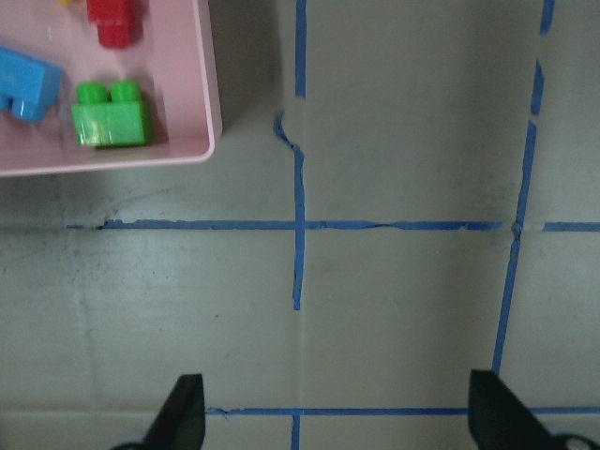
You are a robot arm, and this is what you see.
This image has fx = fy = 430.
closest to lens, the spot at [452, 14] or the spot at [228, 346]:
spot at [452, 14]
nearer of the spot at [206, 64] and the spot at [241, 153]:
spot at [206, 64]
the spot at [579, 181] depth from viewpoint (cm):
46.0
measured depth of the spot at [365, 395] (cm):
52.8
